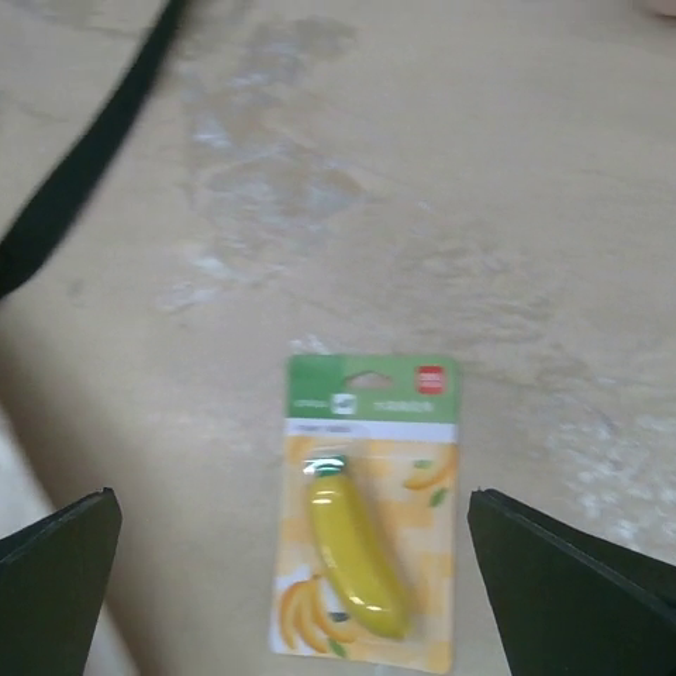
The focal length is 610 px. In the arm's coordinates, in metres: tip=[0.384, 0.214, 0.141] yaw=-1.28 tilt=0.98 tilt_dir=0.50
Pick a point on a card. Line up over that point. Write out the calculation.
Card: at (373, 514)
Where the gripper would land: (382, 488)
Error right in the picture ≈ -0.004 m
Error up in the picture ≈ -0.011 m
Picture right, in the arm's axes = (cos(yaw), sin(yaw)) = (cos(-1.28), sin(-1.28)) = (0.287, -0.958)
Picture up, in the arm's axes = (-sin(yaw), cos(yaw)) = (0.958, 0.287)
Move = error right × picture right + error up × picture up = -0.004 × (0.287, -0.958) + (-0.011) × (0.958, 0.287) = (-0.012, 0.001) m
Goal = tip + move = (0.384, 0.214) + (-0.012, 0.001) = (0.372, 0.215) m
Distance to move = √((-0.012)² + 0.001²) = 0.012 m
Lined up before the move (within 0.02 m)? 0.012 < 0.02, so yes
